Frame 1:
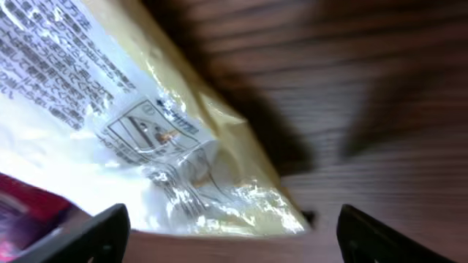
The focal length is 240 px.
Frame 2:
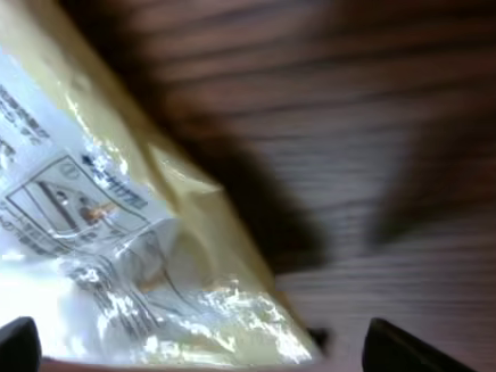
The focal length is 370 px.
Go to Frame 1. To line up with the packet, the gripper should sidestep left.
